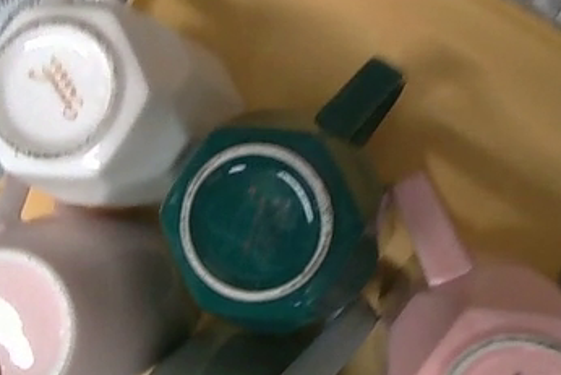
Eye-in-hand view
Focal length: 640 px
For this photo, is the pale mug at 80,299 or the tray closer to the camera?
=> the pale mug
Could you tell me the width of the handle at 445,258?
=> 16 millimeters
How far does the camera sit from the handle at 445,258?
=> 212 millimeters
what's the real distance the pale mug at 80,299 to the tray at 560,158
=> 211 millimeters
